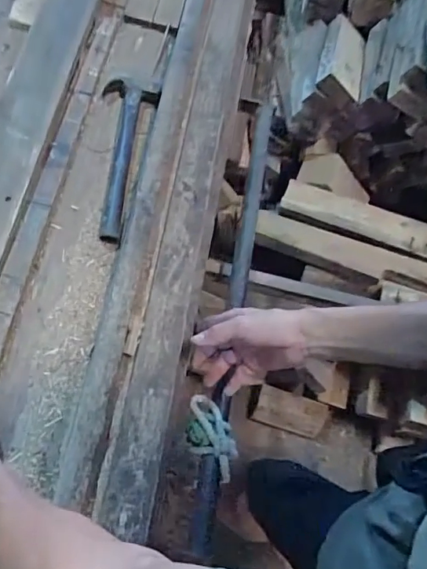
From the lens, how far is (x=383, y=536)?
55.2cm

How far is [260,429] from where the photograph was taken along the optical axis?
4.378 ft

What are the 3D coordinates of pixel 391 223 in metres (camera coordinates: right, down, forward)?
(0.393, -0.138, 1.115)

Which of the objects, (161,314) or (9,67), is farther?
(9,67)

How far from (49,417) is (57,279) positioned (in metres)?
0.167

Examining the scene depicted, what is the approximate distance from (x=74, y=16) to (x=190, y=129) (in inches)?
11.97

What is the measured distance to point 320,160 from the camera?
46.20 inches

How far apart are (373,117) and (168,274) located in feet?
2.537

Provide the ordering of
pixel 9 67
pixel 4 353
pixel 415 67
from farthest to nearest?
pixel 415 67, pixel 9 67, pixel 4 353

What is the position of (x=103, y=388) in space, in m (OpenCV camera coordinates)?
(-0.118, 0.109, 0.489)

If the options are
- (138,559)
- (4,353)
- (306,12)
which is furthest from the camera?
(306,12)

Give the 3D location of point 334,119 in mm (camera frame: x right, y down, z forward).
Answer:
(274, -381, 1130)

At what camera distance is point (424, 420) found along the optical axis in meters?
1.190

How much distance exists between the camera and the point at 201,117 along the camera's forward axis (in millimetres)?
711

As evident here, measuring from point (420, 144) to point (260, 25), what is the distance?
0.620 metres

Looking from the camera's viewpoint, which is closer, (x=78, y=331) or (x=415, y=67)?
(x=78, y=331)

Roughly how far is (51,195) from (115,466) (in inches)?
13.72

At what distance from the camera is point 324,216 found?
1.115 m

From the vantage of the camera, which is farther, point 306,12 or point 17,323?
point 306,12

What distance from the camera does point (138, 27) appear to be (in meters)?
0.763

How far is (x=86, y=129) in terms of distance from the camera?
0.669 meters

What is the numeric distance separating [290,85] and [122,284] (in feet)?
3.182

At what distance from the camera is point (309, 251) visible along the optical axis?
1083 millimetres
